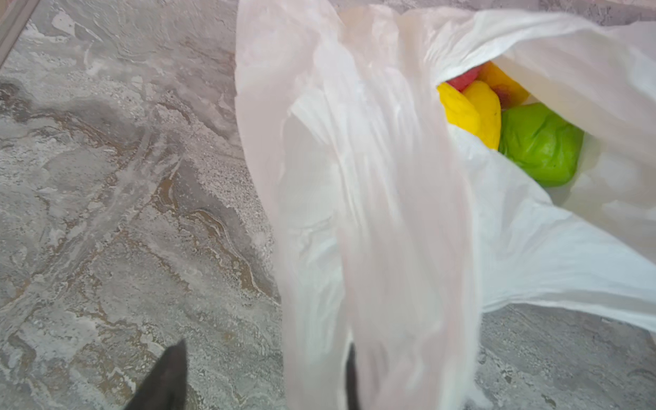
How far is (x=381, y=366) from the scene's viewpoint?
9.3cm

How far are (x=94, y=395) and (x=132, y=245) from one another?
10.0 centimetres

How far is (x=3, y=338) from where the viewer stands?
23.3 centimetres

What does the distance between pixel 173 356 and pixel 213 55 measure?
34.1 centimetres

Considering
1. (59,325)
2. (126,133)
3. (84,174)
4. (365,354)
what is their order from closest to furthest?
(365,354) < (59,325) < (84,174) < (126,133)

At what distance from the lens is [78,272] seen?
25.9 centimetres

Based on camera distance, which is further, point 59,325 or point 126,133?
point 126,133

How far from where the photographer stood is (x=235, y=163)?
12.85 inches

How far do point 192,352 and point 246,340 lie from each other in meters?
0.04

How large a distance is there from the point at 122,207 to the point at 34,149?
0.324ft

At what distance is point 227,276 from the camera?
0.29 m

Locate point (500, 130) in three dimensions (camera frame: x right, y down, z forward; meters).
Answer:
(0.158, -0.068, 0.364)

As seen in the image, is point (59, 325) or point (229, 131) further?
point (229, 131)

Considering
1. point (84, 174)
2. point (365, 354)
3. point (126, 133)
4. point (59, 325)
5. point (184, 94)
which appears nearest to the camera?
point (365, 354)

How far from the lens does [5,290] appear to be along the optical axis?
9.49 inches

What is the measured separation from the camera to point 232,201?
0.31 m

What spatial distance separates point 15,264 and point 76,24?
241 millimetres

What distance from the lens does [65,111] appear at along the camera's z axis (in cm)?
29.5

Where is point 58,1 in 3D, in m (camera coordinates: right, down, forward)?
(-0.299, -0.211, 0.330)

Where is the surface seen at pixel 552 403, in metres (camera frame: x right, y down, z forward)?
(0.170, 0.141, 0.334)

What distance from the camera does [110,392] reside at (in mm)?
244

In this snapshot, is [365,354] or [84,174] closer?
[365,354]

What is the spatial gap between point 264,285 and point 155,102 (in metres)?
0.20
